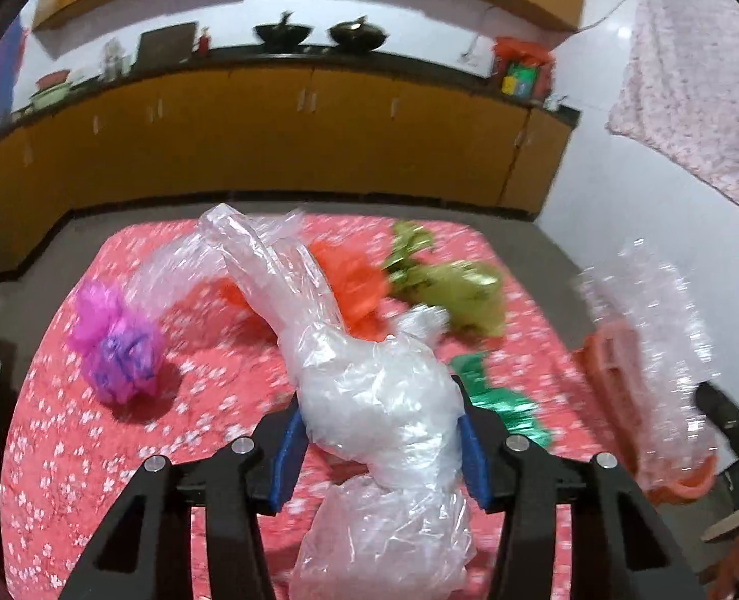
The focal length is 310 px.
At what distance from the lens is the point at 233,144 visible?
124.6 cm

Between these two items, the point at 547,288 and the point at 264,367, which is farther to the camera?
the point at 547,288

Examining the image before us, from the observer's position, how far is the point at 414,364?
0.338 feet

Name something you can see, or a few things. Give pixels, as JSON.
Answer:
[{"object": "clear plastic bag", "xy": [373, 412]}, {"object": "red floral table", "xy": [79, 463]}]

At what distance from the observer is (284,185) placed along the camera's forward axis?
57.07 inches

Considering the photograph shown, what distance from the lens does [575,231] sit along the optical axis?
4.914 ft

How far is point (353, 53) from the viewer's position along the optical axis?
124.2 centimetres

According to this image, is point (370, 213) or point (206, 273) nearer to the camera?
point (206, 273)

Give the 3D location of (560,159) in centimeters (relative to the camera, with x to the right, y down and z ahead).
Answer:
(116.4, -87.4, 151.9)

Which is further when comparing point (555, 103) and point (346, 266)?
point (555, 103)

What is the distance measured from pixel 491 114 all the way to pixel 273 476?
1739 mm

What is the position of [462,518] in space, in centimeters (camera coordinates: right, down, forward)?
(2.9, 7.1, 7.9)

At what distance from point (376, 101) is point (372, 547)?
153.4 cm

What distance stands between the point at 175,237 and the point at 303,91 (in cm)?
120.0

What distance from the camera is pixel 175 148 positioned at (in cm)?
117.5

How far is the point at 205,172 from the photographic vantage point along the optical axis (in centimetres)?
130.3

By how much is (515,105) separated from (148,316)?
178.2cm

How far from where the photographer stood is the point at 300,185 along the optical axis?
1469 millimetres
